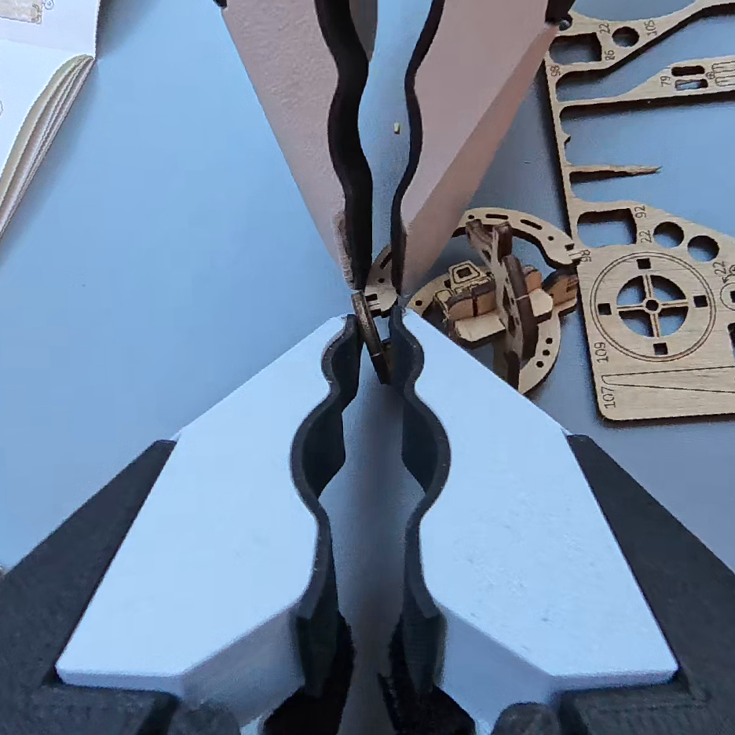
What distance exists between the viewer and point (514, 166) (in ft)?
0.592

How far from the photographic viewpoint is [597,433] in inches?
6.01

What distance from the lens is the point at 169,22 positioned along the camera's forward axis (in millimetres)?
216

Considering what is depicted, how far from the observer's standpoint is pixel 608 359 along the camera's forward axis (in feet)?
0.513

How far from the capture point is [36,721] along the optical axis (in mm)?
61

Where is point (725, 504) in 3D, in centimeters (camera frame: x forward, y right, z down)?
(14.4, 8.3, 3.1)

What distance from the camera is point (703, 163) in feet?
0.569

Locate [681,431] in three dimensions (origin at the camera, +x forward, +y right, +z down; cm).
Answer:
(15.0, 7.6, 1.5)

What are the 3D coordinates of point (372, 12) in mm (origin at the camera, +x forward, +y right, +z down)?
(166, 2, -93)

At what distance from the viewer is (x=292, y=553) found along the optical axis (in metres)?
0.077

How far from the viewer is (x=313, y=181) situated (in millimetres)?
135

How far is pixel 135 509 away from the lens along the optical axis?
0.276ft
